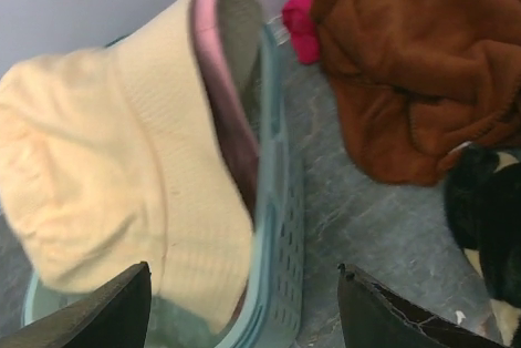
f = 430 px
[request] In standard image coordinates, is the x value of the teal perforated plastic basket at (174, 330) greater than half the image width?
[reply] no
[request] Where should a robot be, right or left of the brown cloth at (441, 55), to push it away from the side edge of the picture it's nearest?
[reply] right
